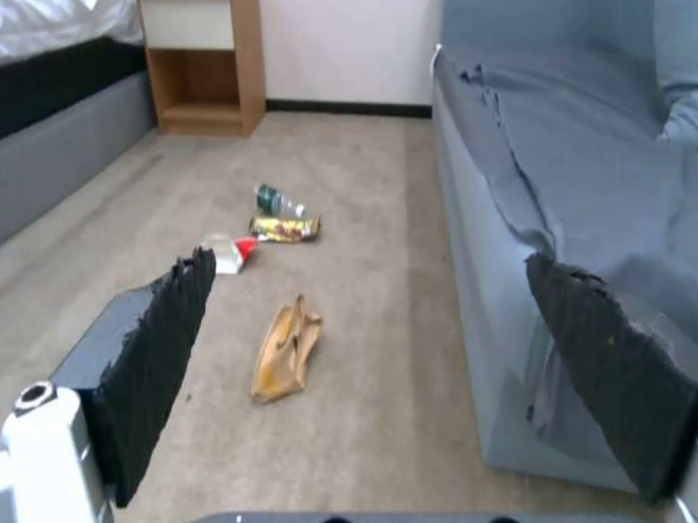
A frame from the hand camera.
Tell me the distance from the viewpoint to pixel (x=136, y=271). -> 38.2 in
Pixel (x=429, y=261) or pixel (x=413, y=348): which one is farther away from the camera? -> Pixel (x=429, y=261)
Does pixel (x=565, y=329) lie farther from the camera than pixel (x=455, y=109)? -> No
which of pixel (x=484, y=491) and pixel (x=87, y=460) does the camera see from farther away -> Pixel (x=484, y=491)
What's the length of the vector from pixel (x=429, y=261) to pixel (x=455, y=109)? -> 11.8 in
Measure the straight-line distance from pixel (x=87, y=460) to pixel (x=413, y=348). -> 30.7 in
